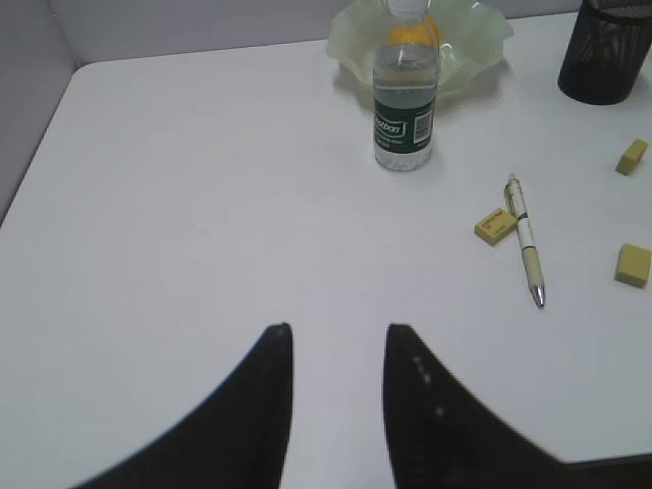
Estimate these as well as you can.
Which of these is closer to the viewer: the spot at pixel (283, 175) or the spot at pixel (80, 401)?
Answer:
The spot at pixel (80, 401)
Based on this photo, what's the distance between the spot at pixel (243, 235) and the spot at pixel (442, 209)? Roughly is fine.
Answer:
0.19 m
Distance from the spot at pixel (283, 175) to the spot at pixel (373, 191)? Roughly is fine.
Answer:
0.09 m
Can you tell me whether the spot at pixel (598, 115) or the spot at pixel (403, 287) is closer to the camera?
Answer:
The spot at pixel (403, 287)
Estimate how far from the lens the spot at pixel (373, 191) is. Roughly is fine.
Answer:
0.49 m
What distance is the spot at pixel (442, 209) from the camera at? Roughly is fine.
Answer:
0.47 m
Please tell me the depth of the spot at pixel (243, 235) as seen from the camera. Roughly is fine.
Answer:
0.46 m
